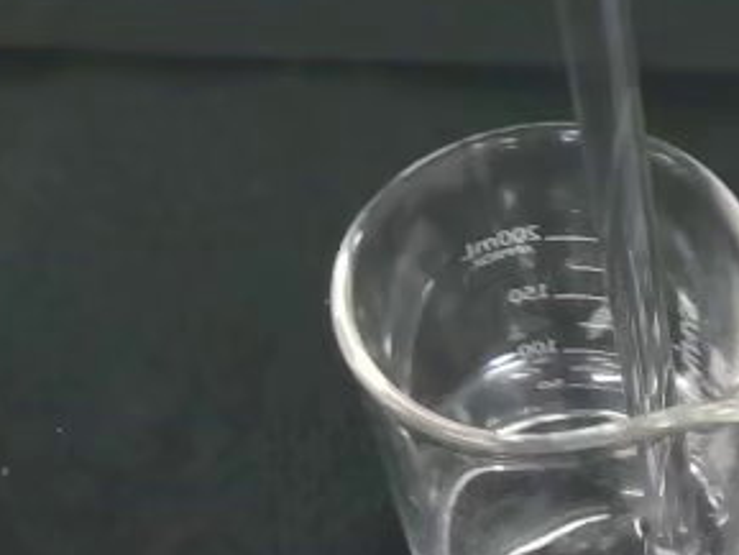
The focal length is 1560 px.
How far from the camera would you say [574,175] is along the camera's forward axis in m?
0.278

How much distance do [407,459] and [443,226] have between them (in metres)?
0.046

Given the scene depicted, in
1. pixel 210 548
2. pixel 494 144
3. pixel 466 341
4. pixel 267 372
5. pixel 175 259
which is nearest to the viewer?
pixel 494 144

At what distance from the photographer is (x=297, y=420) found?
1.181ft

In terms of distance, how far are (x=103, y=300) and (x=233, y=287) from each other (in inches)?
1.34

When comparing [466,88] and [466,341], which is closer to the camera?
[466,341]

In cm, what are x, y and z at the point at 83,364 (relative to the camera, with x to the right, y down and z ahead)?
(-7.0, 2.1, 38.1)

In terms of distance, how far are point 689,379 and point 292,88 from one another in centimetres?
17.8

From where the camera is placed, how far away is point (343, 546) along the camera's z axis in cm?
33.7

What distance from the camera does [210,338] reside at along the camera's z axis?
38.0 cm

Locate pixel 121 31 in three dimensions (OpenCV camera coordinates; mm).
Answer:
(-74, -74, 463)

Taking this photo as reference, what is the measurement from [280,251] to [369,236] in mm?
132

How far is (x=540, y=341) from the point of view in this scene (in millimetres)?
307

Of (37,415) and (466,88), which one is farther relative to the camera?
(466,88)

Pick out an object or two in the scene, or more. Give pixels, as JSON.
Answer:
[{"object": "glass rod", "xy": [614, 208]}, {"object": "beaker", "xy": [566, 443]}]

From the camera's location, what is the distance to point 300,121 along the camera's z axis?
42.5 cm

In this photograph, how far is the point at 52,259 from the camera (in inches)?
15.97

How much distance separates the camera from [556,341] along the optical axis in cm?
30.7
